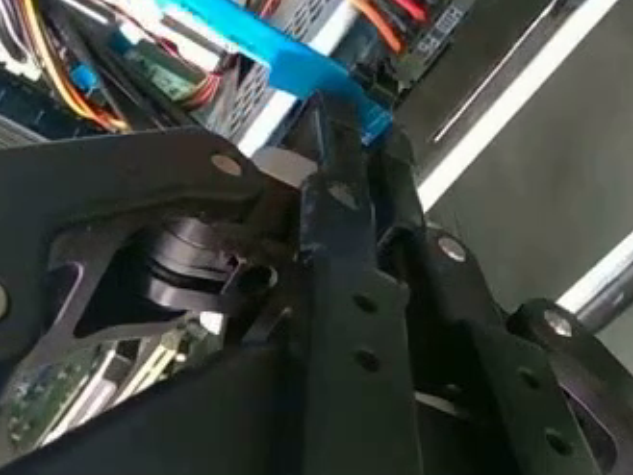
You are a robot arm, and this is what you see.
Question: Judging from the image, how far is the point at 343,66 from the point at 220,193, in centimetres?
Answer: Close to 6.8 cm.

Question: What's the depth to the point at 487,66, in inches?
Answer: That's 6.3 in.

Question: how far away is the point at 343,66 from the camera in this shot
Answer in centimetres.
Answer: I'd say 16.2 cm.

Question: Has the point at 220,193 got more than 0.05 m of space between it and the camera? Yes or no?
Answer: Yes

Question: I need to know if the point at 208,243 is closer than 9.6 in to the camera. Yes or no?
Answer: Yes

